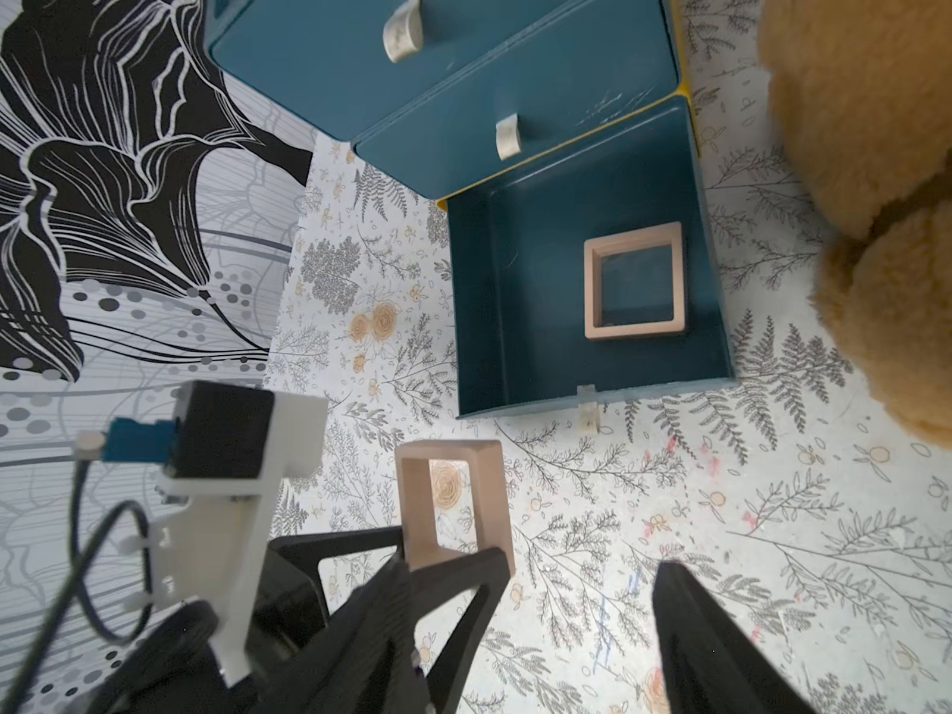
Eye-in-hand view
Is the brown plush toy seen at (939,105) at a distance of less than 11 centimetres from the tips of the gripper fingers? (yes/no)
no

